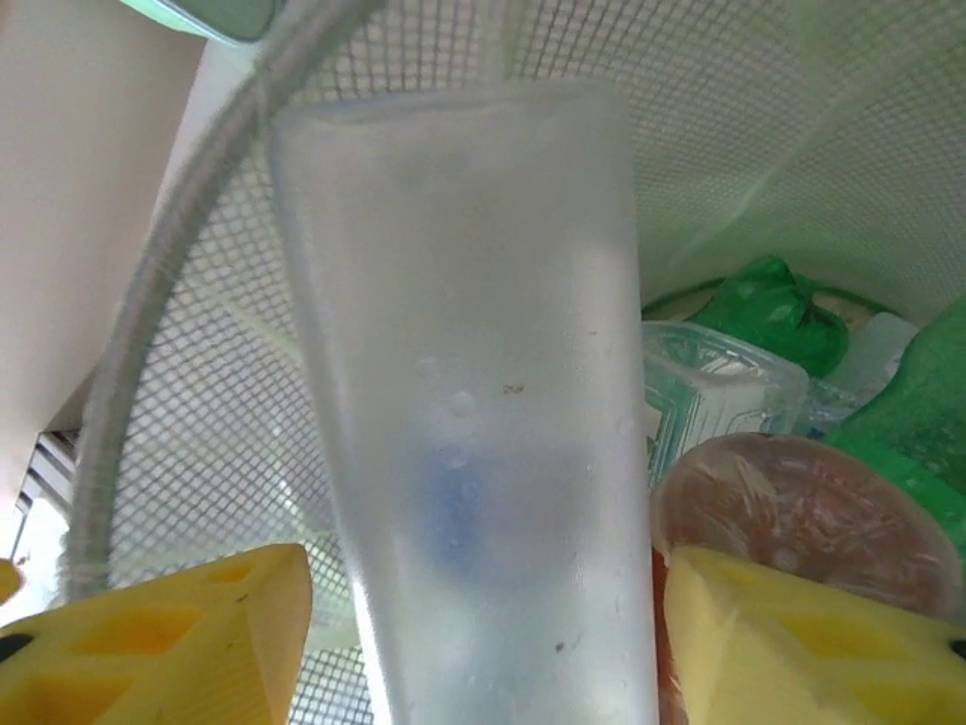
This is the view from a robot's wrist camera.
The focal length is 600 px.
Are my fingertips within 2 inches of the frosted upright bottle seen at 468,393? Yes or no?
yes
